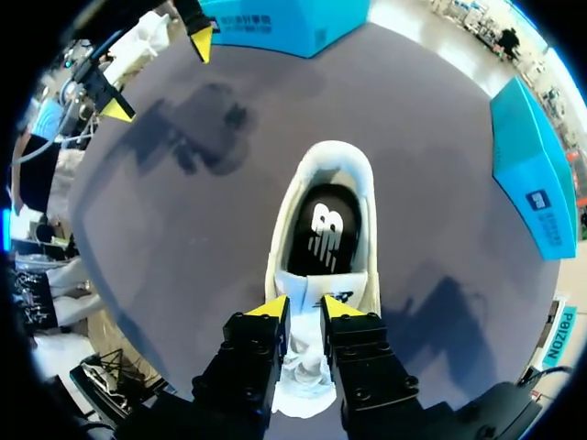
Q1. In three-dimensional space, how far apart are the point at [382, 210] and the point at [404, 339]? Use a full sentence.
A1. The distance separating the point at [382, 210] and the point at [404, 339] is roughly 0.177m.

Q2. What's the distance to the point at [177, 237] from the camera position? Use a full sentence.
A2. The picture puts the point at [177, 237] at a depth of 0.223m.

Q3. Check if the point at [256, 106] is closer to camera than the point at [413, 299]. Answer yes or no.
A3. No.

